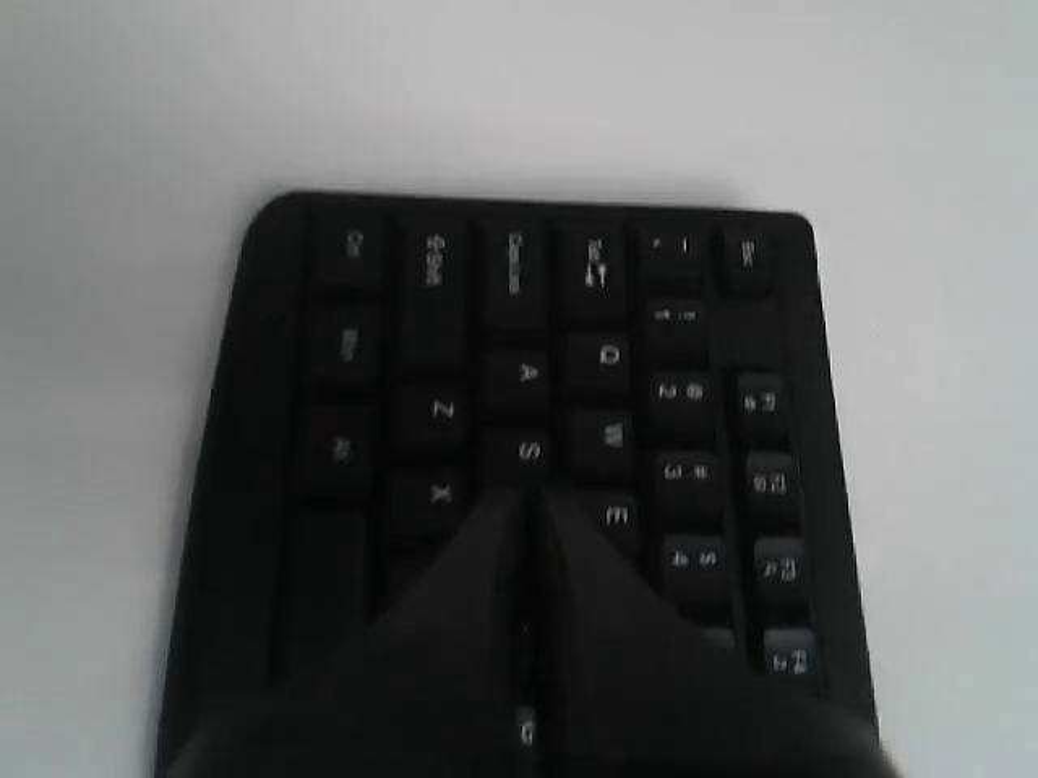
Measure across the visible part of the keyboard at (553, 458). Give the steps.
Actual span ≈ 14.4 cm
Endpoints: (196, 480), (837, 442)
Span in pixels = sqrt((837 - 196)^2 + (480 - 442)^2) = 642 px
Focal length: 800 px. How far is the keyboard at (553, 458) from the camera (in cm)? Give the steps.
Distance = focal length * actual span / span in pixels = 800 * 14.4 / 642 = 17.9 cm
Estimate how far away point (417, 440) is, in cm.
17.2
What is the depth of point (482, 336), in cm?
18.2
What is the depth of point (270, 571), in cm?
16.4
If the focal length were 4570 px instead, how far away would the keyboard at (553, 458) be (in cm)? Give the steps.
Distance = focal length * actual span / span in pixels = 4570 * 14.4 / 642 = 102.5 cm
